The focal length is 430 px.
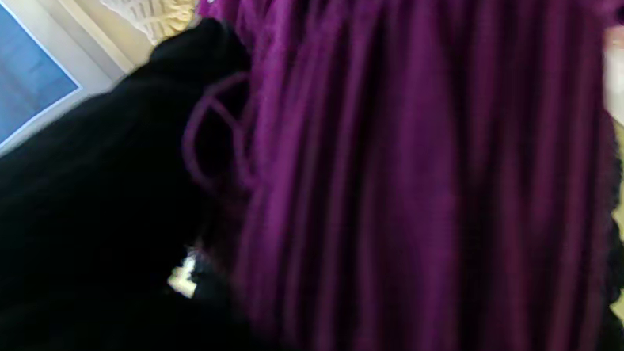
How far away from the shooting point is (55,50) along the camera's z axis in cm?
62.3

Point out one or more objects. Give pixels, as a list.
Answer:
- ribbed purple shorts (423,155)

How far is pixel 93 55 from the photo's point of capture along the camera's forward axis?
2.084 feet

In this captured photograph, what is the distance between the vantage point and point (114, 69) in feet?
2.10

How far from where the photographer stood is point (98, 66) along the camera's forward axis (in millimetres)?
633

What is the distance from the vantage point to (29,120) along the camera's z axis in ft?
1.97

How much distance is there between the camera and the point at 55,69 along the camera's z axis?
617mm

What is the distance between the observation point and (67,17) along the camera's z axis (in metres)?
0.64
